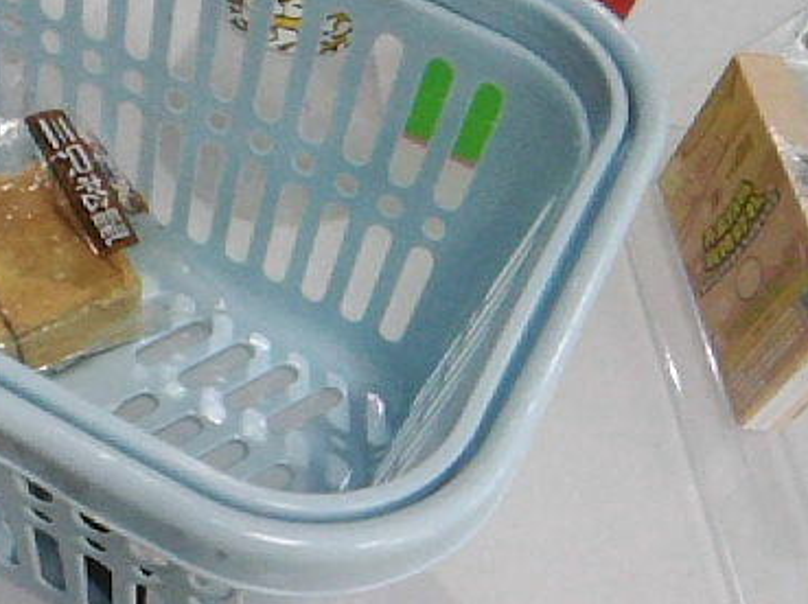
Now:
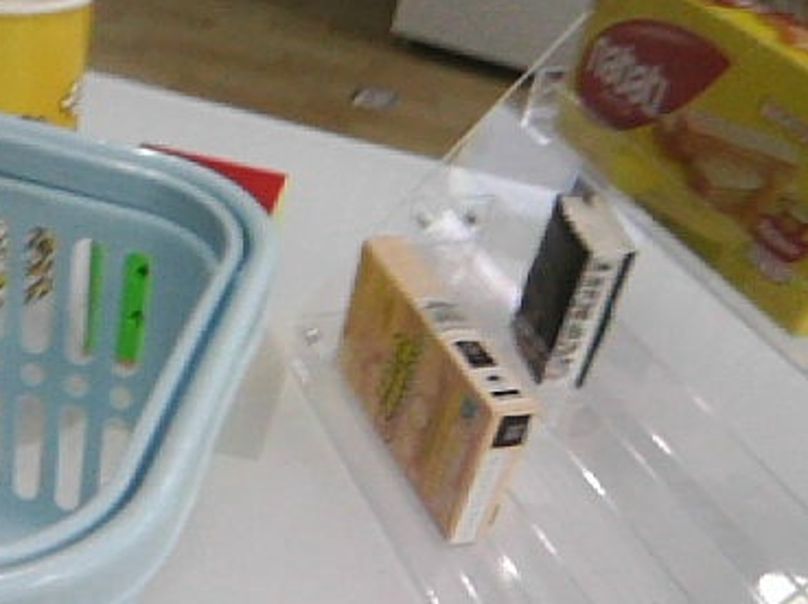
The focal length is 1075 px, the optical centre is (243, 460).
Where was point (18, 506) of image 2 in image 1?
[302, 304]
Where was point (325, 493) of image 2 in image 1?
[613, 338]
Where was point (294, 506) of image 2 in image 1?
[577, 347]
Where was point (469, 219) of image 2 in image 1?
out of view
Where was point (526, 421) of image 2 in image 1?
out of view
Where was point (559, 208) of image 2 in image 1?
out of view
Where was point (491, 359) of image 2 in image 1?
out of view
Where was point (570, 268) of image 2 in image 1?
out of view
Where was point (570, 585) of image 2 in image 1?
out of view
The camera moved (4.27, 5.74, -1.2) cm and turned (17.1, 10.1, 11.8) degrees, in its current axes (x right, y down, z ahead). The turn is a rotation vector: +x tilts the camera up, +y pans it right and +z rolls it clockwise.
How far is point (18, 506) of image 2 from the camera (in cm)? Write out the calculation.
Match in image 1: (302, 304)
Lens distortion: small
Corrected for the turn = (302, 304) rotated by (-17.1, -10.1, -11.8) degrees = (112, 637)
Shift in y = 637 - 506 = 131 px
Pixels from centre = 637 - 460 = 177 px
Depth = (focal length · move down - pixels from centre · move ahead) / shift = (1075 · 5.74 - 177 · (-1.2)) / 131 = (6170.5 - (-212.4)) / 131 = 6382.9 / 131 = 48.7 cm
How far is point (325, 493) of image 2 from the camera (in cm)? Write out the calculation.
Match in image 1: (613, 338)
Lens distortion: small
Corrected for the turn = (613, 338) rotated by (-17.1, -10.1, -11.8) degrees = (413, 607)
Shift in y = 607 - 493 = 114 px
Pixels from centre = 607 - 460 = 147 px
Depth = (focal length · move down - pixels from centre · move ahead) / shift = (1075 · 5.74 - 147 · (-1.2)) / 114 = (6170.5 - (-176.4)) / 114 = 6346.9 / 114 = 55.7 cm
